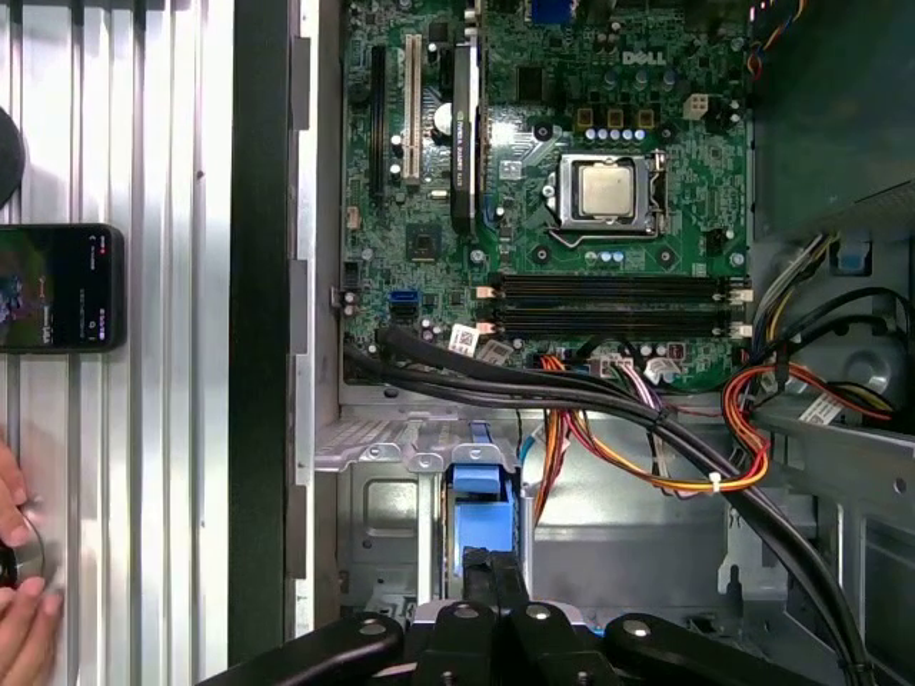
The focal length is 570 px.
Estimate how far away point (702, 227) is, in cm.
34.3
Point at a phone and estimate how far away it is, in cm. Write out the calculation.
Pixel: (57, 286)
Endpoints: (63, 223), (63, 352)
Size in the image = 352 − 223 = 129 px
Real size ≈ 8.0 cm
Depth = focal length × real size ÷ size in the image = 570 × 8.0 ÷ 129 = 35.3 cm
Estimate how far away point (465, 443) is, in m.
0.221
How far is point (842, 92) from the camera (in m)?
0.270
